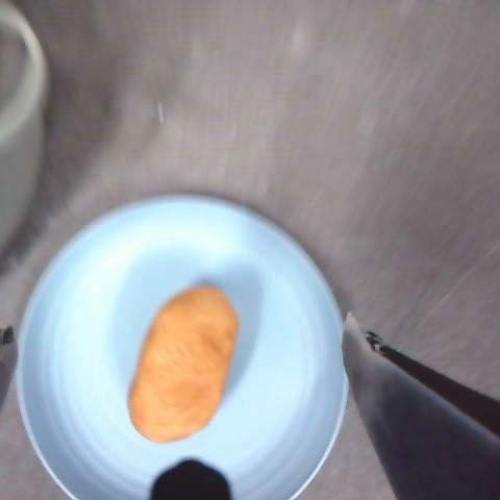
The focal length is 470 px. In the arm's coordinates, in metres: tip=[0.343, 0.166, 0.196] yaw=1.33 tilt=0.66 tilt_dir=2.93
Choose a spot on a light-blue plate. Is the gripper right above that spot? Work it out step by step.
Light-blue plate: pixel (82, 324)
Where the gripper would land: (185, 361)
Gap right in the image: about -0.068 m
Gap up in the image: about 0.026 m
Image right, in the arm's axes = (cos(yaw), sin(yaw)) = (cos(1.33), sin(1.33)) = (0.238, 0.971)
Image up, in the arm's axes = (-sin(yaw), cos(yaw)) = (-0.971, 0.238)
Move = gap right * image right + gap up * image up = -0.068 * (0.238, 0.971) + 0.026 * (-0.971, 0.238) = (-0.041, -0.060) m
Target = tip + move = (0.343, 0.166) + (-0.041, -0.060) = (0.302, 0.106) m
Distance to move = sqrt((-0.041)^2 + (-0.060)^2) = 0.073 m
Lined up (within 0.02 m)? 0.073 >= 0.02, so no
